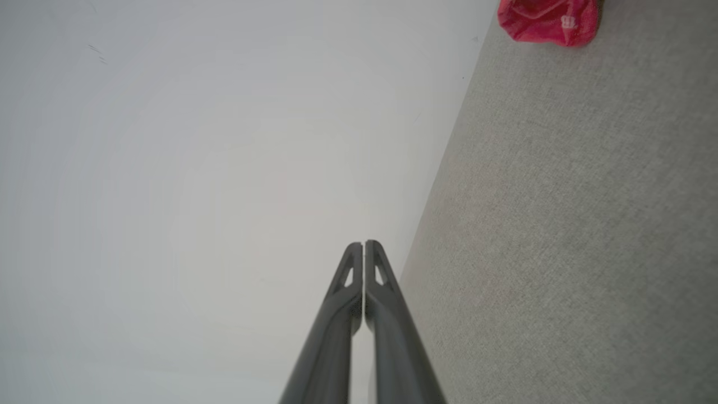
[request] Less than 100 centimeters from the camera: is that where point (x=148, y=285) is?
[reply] Yes.
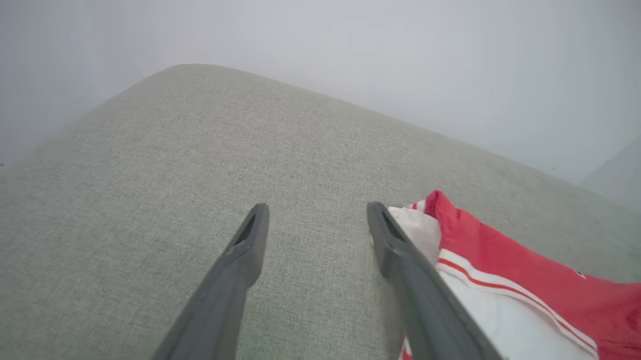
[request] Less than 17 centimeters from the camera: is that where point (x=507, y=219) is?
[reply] No.
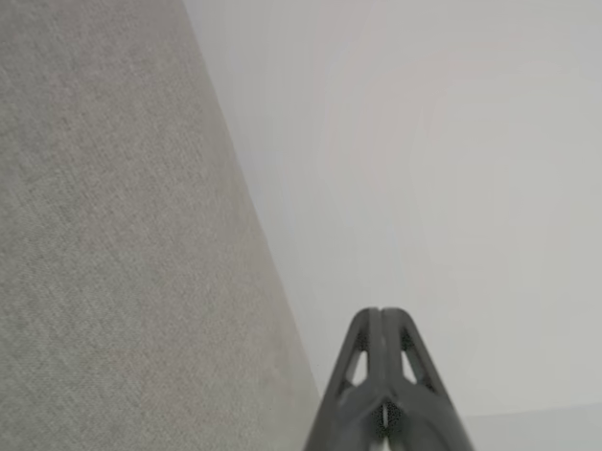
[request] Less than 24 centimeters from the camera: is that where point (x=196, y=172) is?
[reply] No.
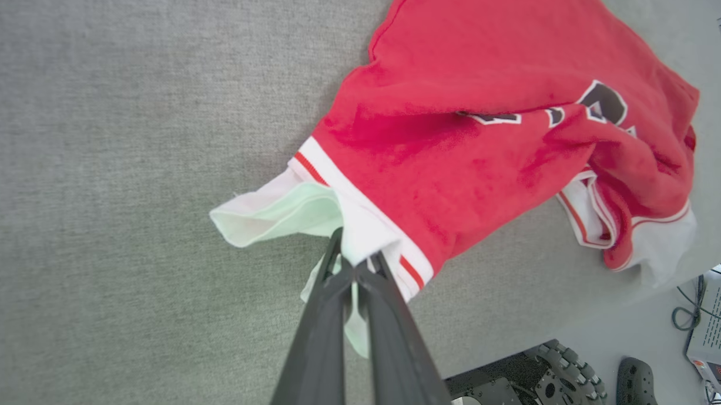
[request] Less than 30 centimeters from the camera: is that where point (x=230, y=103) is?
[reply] Yes.
